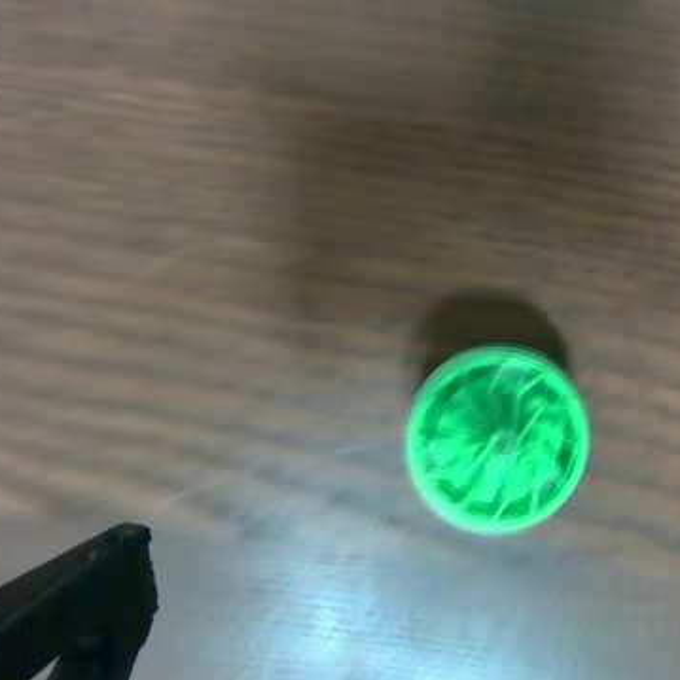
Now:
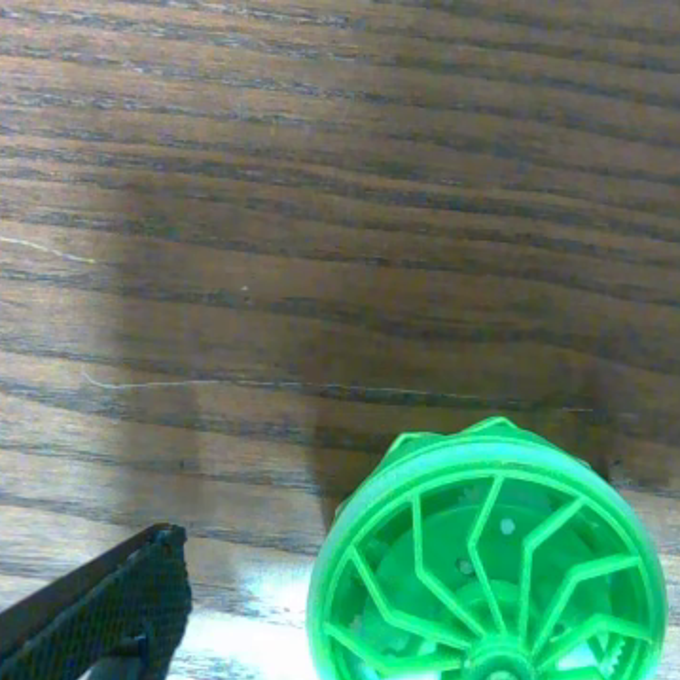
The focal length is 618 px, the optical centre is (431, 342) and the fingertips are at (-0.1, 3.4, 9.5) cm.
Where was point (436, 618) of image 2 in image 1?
[471, 432]
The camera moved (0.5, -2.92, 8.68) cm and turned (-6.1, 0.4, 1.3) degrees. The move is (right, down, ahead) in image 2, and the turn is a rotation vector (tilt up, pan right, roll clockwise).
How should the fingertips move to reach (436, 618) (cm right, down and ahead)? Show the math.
Same point in image 1: (471, 432)
Lens distortion: small
Corrected for the turn = (471, 432) rotated by (6.1, -0.4, -1.3) degrees = (468, 365)
Disparity in y = 365 - 618 = -253 px
Pixels from centre = 365 - 342 = 23 px
Depth = (focal length * move down - pixels from centre * move ahead) / disparity = (618 * (-2.92) - 23 * 8.68) / (-253) = (-1804.56 - 199.64) / (-253) = -2004.2 / (-253) = 7.9 cm
Right of the camera = (x - centre x) * depth / focal length = (436 - 431) * 7.9 / 618 = 0.1 cm
Down from the camera = (y - centre y) * depth / focal length = (618 - 342) * 7.9 / 618 = 3.5 cm
From the fingertips = (right, down, depth) - fingertips = (0.1, 3.5, 7.9) - (-0.1, 3.4, 9.5) = (0.2, 0.1, -1.6) cm
Between the fingers? yes
